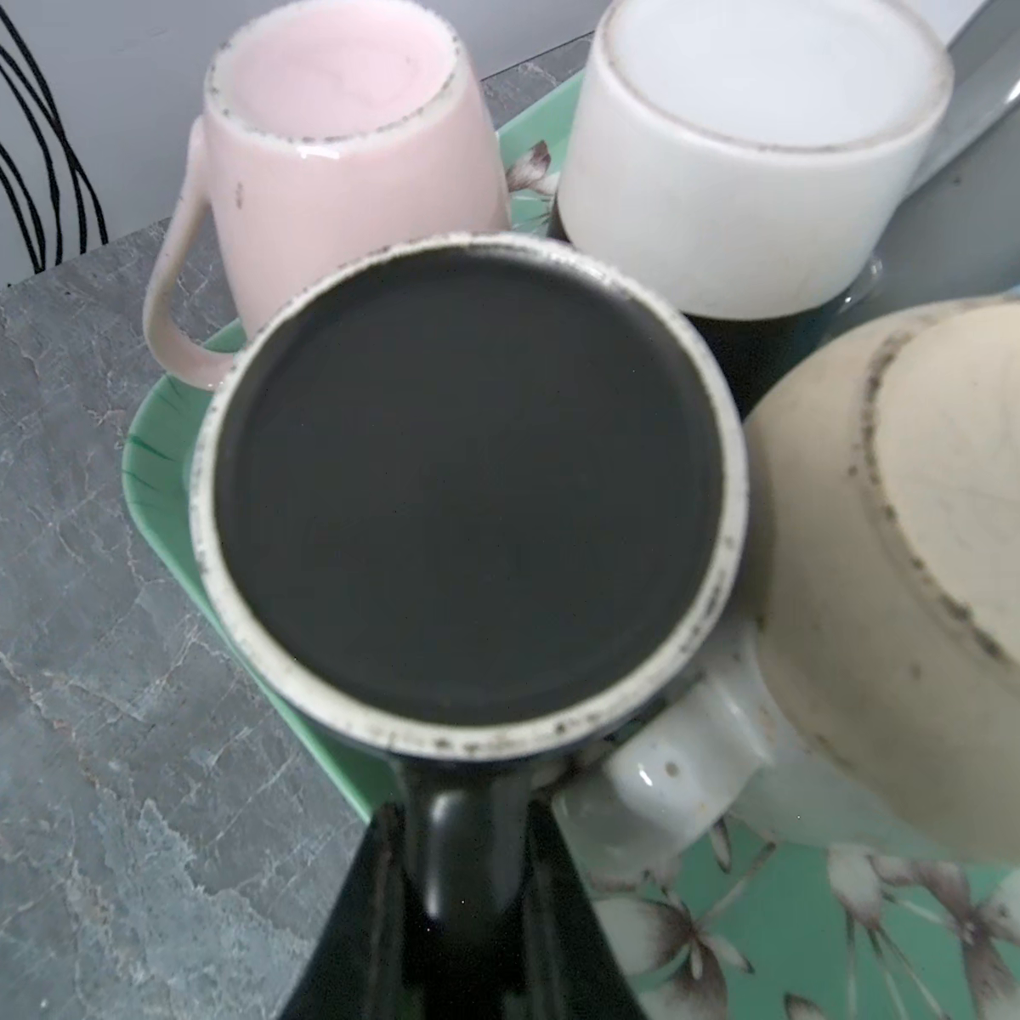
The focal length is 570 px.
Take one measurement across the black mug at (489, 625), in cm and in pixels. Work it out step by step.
Real size ≈ 6.1 cm
Opposite edges: (223, 625), (711, 626)
Size in the image = √((711 - 223)² + (626 - 625)²) = 488 px
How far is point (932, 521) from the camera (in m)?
0.073
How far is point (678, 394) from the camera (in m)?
0.084
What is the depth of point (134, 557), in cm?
18.7
